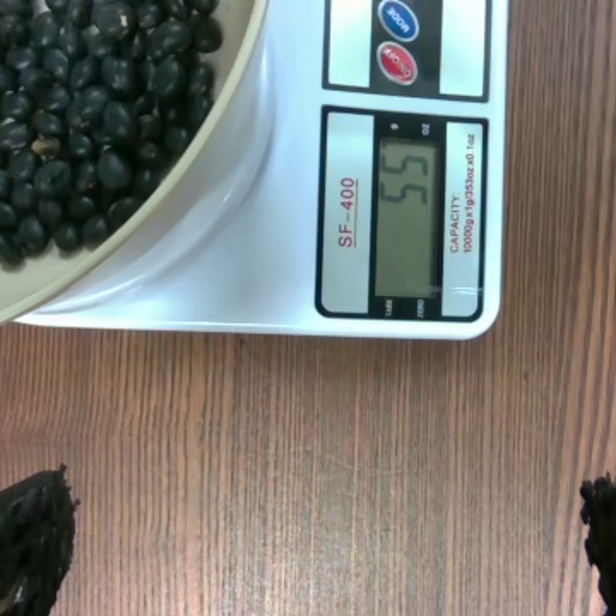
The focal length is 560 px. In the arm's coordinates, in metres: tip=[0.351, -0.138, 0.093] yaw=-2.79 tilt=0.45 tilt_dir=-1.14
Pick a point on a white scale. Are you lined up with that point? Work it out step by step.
White scale: pixel (351, 250)
Going straight down, the gripper lands at: (351, 402)
Error right in the image ~ -0.001 m
Error up in the image ~ 0.053 m
Image right, in the arm's axes = (cos(yaw), sin(yaw)) = (cos(-2.79), sin(-2.79)) = (-0.939, -0.344)
Image up, in the arm's axes = (-sin(yaw), cos(yaw)) = (0.344, -0.939)
Move = error right * image right + error up * image up = -0.001 * (-0.939, -0.344) + 0.053 * (0.344, -0.939) = (0.019, -0.049) m
Target = tip + move = (0.351, -0.138) + (0.019, -0.049) = (0.370, -0.187) m
Distance to move = sqrt(0.019**2 + (-0.049)**2) = 0.053 m
Lined up (within 0.02 m)? 0.053 >= 0.02, so no
